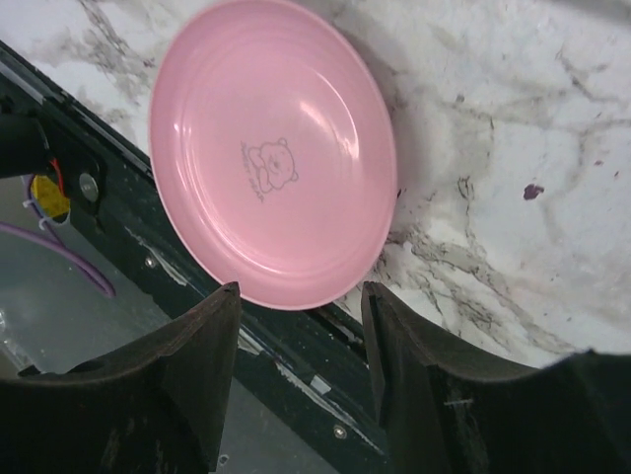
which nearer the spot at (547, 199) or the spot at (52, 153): the spot at (547, 199)
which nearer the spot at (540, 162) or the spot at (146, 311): the spot at (540, 162)
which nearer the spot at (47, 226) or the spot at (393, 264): the spot at (393, 264)
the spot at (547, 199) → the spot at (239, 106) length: 20.5 centimetres
